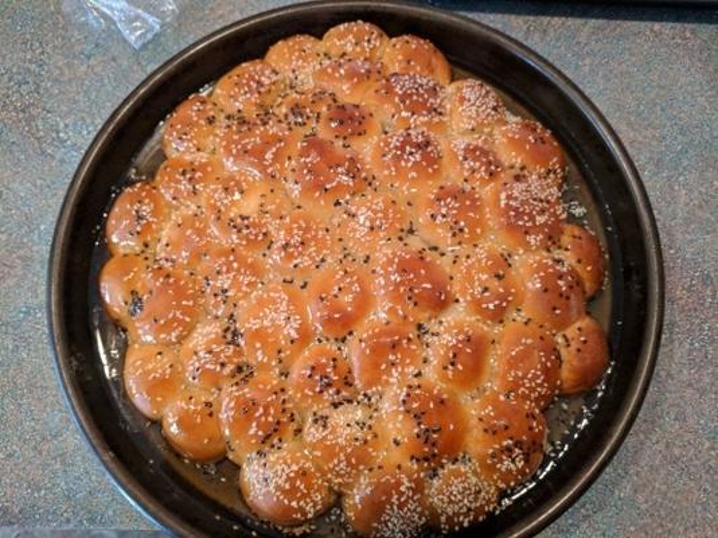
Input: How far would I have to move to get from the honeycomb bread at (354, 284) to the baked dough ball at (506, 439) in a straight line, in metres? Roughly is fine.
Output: 0.11
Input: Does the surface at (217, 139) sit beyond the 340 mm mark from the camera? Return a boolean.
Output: true
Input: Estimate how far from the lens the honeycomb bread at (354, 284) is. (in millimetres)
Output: 579
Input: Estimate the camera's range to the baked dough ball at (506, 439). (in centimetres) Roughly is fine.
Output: 56
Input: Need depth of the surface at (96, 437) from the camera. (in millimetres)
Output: 570
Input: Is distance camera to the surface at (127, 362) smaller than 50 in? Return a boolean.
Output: true
